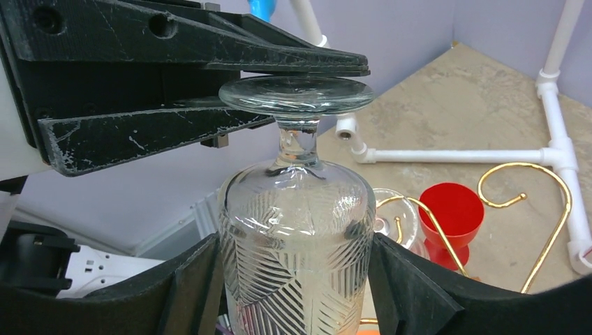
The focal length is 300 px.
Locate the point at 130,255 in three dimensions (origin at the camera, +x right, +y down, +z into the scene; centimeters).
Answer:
(-45.7, 22.5, 80.5)

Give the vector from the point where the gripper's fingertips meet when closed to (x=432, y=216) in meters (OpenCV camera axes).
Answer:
(0.176, 0.034, 0.253)

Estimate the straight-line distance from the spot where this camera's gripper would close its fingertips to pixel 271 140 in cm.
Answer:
62.9

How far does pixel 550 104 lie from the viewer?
58.0cm

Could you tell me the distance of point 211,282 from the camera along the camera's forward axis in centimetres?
10.7

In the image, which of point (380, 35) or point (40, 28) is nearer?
point (40, 28)

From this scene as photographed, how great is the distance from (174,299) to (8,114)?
0.317 ft

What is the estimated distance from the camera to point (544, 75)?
0.596 m

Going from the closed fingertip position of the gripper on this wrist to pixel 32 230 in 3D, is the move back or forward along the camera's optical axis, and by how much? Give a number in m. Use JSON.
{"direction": "forward", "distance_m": 0.213}

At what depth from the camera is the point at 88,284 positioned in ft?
1.219

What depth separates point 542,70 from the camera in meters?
0.598

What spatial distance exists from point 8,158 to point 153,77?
0.201ft

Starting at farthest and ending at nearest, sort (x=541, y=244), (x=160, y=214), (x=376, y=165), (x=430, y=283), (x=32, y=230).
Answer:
(x=160, y=214)
(x=376, y=165)
(x=541, y=244)
(x=32, y=230)
(x=430, y=283)

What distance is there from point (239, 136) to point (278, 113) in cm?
62.8

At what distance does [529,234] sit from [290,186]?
0.557m

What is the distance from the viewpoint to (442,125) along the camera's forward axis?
67.3cm

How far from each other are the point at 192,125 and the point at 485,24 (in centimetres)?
79.8

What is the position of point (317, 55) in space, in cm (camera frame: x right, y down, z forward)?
(0.6, -4.7, 12.1)

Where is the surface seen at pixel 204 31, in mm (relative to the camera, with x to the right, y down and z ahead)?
(-36, -52, 112)

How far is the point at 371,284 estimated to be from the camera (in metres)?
0.124

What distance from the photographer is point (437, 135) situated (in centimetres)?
66.3

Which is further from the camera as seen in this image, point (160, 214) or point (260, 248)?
point (160, 214)

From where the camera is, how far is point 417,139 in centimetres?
67.6

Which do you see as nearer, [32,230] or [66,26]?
[66,26]

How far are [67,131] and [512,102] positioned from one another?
76.8 centimetres

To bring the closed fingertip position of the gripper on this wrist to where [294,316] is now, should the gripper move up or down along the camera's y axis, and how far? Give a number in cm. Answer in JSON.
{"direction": "down", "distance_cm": 3.0}

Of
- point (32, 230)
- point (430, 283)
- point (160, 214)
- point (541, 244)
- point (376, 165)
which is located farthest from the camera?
point (160, 214)
